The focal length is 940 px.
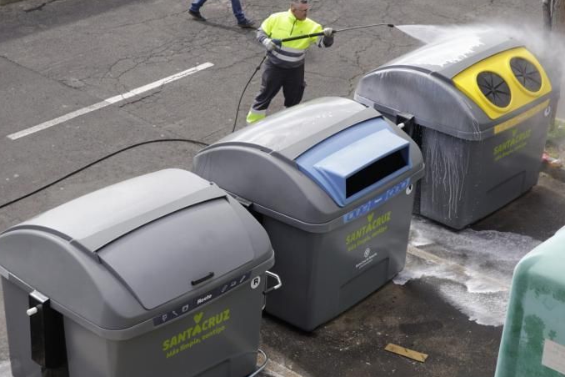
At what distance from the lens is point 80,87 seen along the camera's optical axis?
34.1ft

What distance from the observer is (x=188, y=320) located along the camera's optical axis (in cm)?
534

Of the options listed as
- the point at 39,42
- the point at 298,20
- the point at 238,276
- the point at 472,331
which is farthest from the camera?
the point at 39,42

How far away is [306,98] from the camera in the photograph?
10.3 m

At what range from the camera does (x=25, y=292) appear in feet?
17.7

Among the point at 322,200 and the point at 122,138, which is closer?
the point at 322,200

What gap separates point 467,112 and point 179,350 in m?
3.21

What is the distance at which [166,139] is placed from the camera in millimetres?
9383

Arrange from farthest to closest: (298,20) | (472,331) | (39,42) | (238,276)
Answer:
(39,42) > (298,20) > (472,331) > (238,276)

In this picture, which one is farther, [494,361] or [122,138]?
[122,138]

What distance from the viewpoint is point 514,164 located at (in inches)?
317

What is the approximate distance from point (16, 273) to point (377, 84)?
3568 millimetres

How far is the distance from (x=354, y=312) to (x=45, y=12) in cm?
731

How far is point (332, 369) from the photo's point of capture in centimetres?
628

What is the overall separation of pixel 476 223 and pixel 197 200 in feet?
10.9

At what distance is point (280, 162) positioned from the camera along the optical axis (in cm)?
613

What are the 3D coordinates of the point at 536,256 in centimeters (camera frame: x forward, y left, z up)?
(462, -124, -33)

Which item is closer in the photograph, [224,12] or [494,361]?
[494,361]

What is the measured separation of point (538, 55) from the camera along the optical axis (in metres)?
10.0

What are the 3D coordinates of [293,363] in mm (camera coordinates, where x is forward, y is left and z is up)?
(6331, -75, -1171)

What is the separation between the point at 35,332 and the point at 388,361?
240 centimetres

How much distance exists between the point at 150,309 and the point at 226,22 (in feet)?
25.7

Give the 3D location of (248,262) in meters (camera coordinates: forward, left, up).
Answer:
(5.51, 0.20, -0.43)
